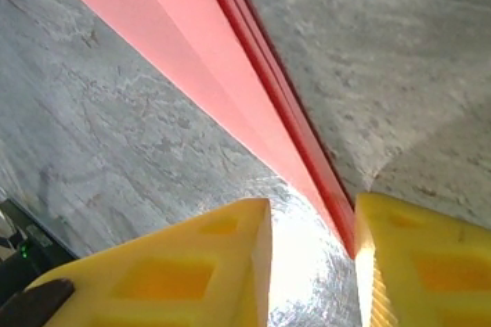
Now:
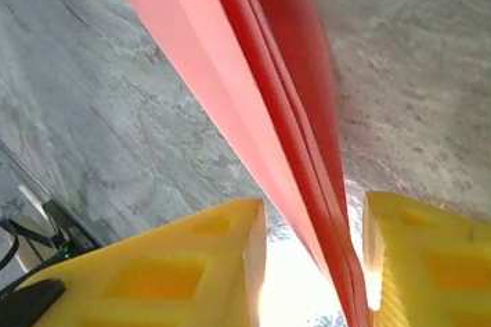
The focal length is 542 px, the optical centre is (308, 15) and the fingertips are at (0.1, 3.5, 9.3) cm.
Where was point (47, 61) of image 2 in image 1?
out of view
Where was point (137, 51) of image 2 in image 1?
[74, 36]
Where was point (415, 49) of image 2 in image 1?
[338, 11]
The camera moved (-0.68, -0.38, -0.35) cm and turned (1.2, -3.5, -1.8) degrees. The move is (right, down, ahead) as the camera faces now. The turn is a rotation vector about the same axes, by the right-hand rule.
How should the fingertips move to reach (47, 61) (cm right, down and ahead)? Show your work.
Same point in image 1: out of view, so can't triangulate
Estimated depth ≈ 26.3 cm
Right of the camera = (x - centre x) * depth / focal length = (47 - 308) * 26.3 / 542 = -12.7 cm
Down from the camera = (y - centre y) * depth / focal length = (61 - 15) * 26.3 / 542 = 2.2 cm
Offset = (right, down, depth) - fingertips = (-12.7, 2.2, 26.3) - (0.1, 3.5, 9.3) = (-12.8, -1.3, 17.0) cm
Between the fingers? no
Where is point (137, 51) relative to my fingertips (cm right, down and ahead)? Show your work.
Same point in image 1: (74, 36)
Lens distortion: small
With the camera's turn undone = (74, 36) rotated by (-1.2, 3.5, 1.8) degrees = (111, 40)
Disparity in x = 111 - 137 = -26 px
Pixels from centre = 111 - 308 = -197 px
Depth = (focal length * move right - pixels from centre * move ahead) / disparity = (542 * (-0.68) - (-197) * (-0.35)) / (-26) = (-368.56 - 68.95) / (-26) = -437.51 / (-26) = 16.8 cm
Right of the camera = (x - centre x) * depth / focal length = (137 - 308) * 16.8 / 542 = -5.3 cm
Down from the camera = (y - centre y) * depth / focal length = (51 - 15) * 16.8 / 542 = 1.1 cm
Offset = (right, down, depth) - fingertips = (-5.3, 1.1, 16.8) - (0.1, 3.5, 9.3) = (-5.4, -2.4, 7.5) cm
Between the fingers? no
